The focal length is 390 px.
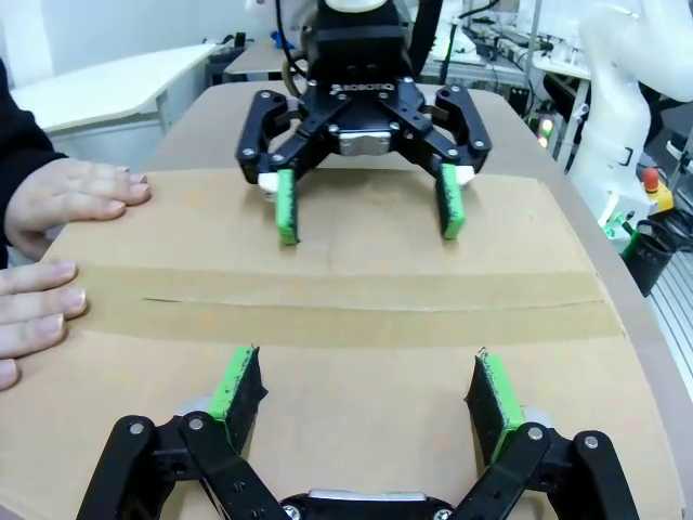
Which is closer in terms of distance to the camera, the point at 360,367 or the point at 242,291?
the point at 360,367

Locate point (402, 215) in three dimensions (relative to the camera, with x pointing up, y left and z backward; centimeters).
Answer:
(3.0, -3.3, -23.1)

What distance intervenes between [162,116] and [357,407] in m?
1.017

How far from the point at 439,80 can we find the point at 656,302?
1228 millimetres

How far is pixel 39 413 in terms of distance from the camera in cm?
13.0

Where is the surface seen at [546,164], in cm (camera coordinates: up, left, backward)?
(14.6, -28.4, -50.1)

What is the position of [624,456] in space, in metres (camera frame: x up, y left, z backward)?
(-0.073, -0.107, -0.112)

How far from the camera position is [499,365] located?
124mm

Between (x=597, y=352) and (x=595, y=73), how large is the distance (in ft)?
1.872

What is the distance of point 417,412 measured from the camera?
136mm

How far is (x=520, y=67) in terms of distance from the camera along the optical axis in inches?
57.35

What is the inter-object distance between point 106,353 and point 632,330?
0.404 m

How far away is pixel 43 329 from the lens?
15.5 centimetres

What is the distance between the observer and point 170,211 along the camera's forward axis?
0.237m

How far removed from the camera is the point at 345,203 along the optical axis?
0.793ft

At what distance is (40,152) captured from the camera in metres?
0.263

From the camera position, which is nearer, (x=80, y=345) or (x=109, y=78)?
(x=80, y=345)

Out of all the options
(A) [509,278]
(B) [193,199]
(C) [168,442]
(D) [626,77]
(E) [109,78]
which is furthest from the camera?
(E) [109,78]

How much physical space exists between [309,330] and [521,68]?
1.733m

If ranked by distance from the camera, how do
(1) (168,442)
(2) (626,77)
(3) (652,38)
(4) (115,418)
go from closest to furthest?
(1) (168,442)
(4) (115,418)
(3) (652,38)
(2) (626,77)

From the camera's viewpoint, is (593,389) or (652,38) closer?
(593,389)

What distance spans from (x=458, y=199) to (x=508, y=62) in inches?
66.71

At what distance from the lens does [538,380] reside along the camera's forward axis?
0.142m
